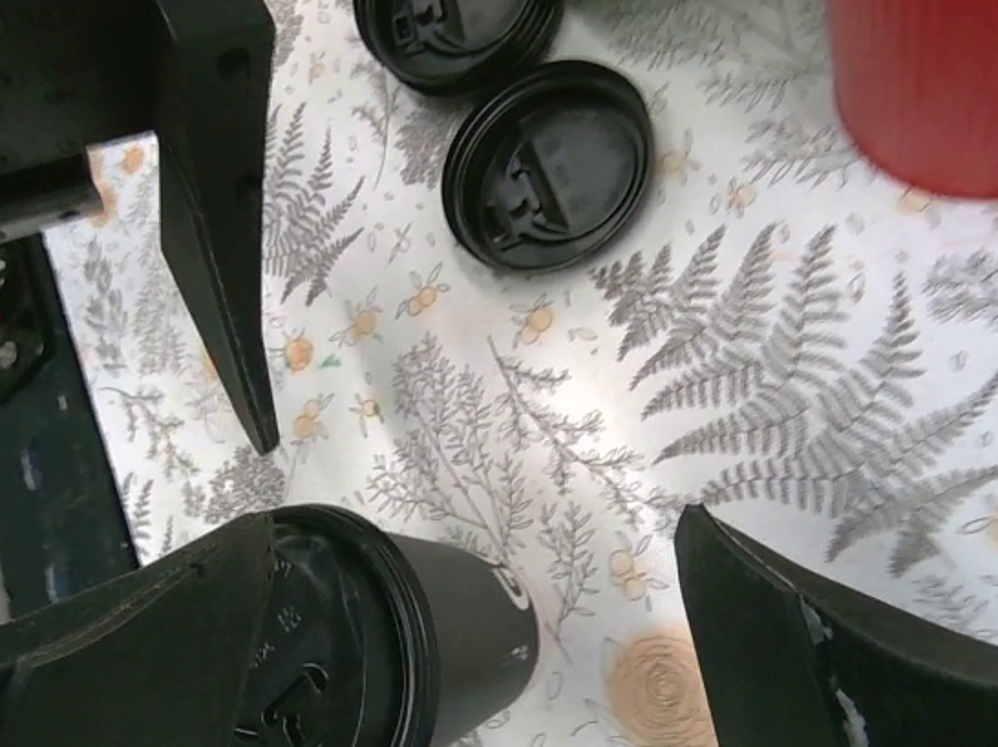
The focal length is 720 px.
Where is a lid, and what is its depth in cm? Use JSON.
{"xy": [547, 168], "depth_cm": 30.4}
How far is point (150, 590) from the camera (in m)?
0.100
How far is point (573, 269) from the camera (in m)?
0.297
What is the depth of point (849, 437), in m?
0.237
